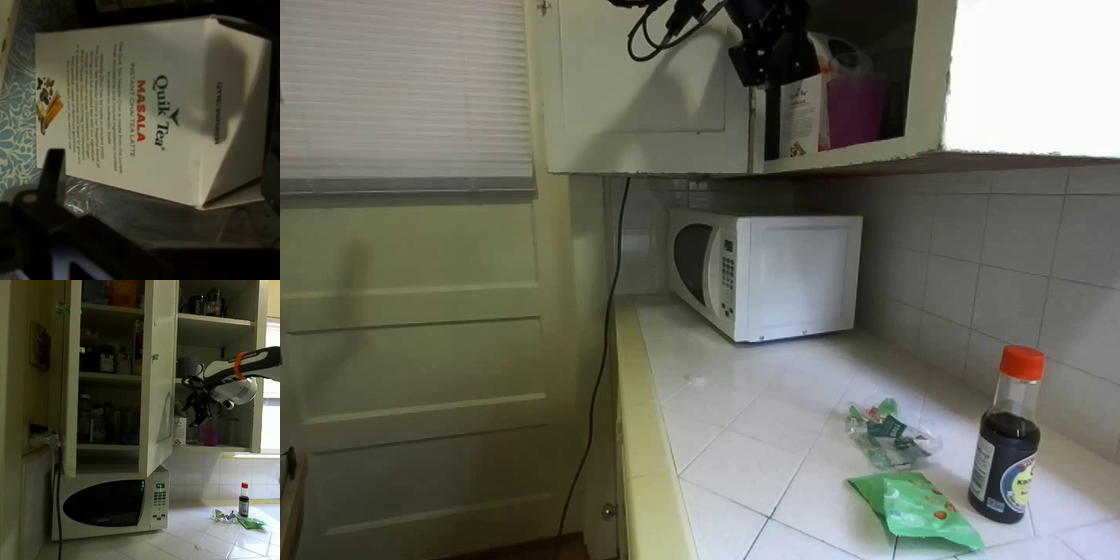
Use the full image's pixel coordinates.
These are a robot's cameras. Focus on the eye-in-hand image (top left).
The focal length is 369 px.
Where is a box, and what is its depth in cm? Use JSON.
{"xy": [115, 107], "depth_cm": 21.1}
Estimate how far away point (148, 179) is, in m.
0.20
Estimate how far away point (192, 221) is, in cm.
22.0
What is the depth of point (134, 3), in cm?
24.6
